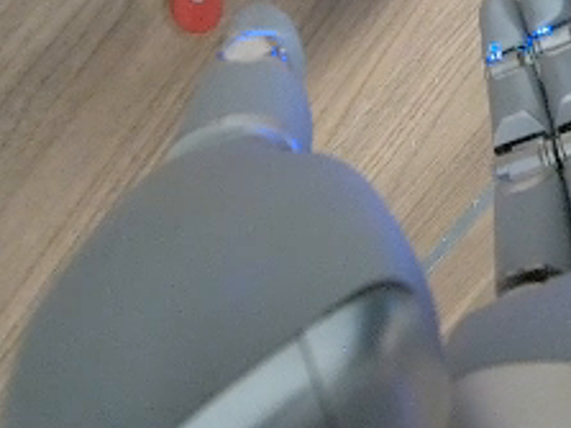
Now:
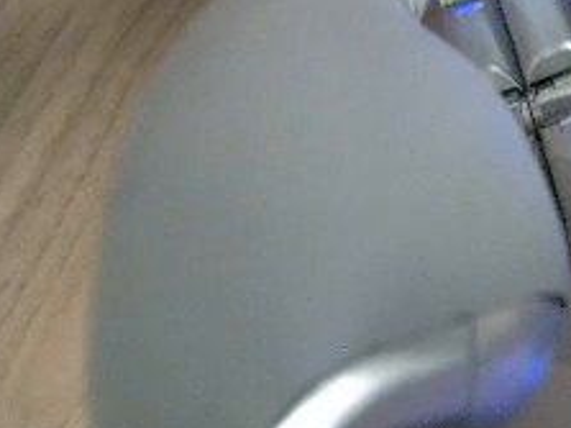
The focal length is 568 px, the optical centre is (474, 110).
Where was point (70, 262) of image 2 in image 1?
out of view
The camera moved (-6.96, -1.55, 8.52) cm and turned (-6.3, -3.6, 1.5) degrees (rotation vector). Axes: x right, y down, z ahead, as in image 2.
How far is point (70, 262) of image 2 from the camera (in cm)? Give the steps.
In image 1: out of view, so can't triangulate
Depth by eye: about 13.4 cm
